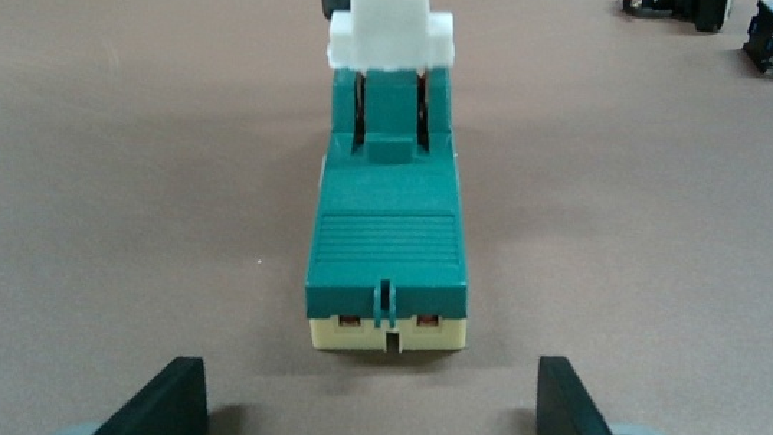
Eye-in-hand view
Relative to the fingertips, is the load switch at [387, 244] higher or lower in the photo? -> higher
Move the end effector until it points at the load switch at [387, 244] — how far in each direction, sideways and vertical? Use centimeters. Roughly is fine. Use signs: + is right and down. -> (1, -4)
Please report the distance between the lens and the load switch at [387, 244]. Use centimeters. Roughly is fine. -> 16
